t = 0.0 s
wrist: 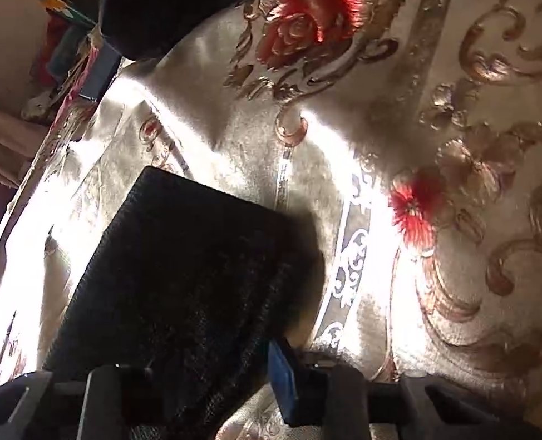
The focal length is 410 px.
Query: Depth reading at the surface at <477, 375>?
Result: Estimated at 9.6 cm.
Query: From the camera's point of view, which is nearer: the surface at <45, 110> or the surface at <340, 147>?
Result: Pretty sure it's the surface at <340, 147>.
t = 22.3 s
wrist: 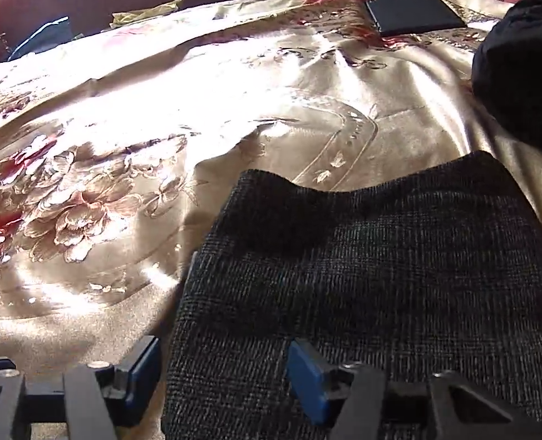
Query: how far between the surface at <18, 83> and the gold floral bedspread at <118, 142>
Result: My estimate is 60.2 cm.
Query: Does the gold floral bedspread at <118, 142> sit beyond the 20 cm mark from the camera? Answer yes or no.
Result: yes
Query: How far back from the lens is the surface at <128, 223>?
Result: It's 32.5 cm away.
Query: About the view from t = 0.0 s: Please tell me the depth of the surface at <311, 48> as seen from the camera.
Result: I'd estimate 22.7 cm.
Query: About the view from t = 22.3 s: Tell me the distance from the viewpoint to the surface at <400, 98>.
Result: Roughly 41.7 cm from the viewpoint.
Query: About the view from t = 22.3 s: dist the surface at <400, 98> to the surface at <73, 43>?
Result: Somewhere around 98.7 cm.
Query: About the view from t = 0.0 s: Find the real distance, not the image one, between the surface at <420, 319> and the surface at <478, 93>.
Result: Roughly 7.8 cm in a straight line.
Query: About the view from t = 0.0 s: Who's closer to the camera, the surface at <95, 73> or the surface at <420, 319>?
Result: That would be the surface at <420, 319>.
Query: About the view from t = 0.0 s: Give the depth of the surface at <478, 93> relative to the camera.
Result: I'd estimate 12.5 cm.
